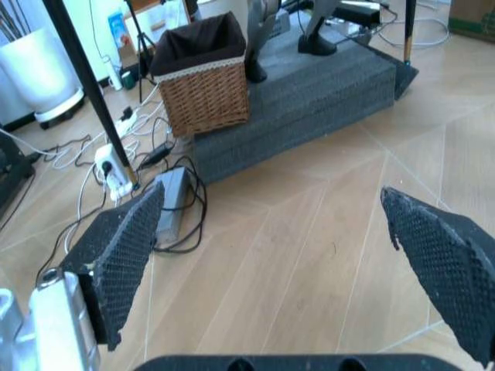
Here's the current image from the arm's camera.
| Euclidean distance the grey platform at column 312, row 96 to the wicker basket at column 205, row 96 (mm) | 387 |
| length of the wicker basket (mm) | 283 |
| the wicker basket depth estimate (mm) | 865 |
| viewer distance to the grey platform (mm) | 918 |
